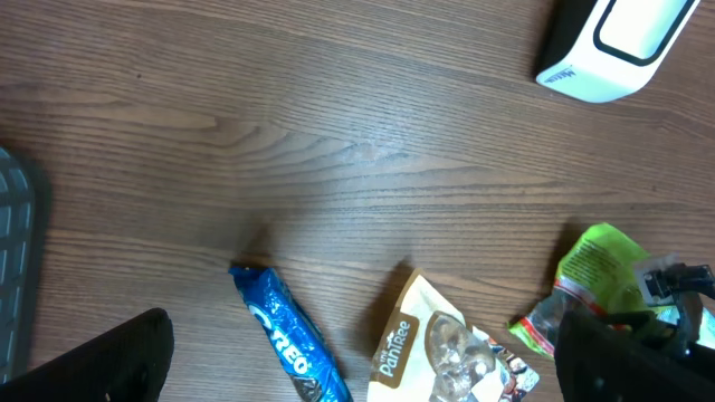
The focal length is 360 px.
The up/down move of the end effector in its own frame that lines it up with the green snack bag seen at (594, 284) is 180mm down.
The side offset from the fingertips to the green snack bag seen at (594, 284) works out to 257mm right.
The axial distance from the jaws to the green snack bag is 242mm.
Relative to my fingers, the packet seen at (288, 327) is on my left.
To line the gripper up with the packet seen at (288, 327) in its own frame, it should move 63mm left and 173mm down.
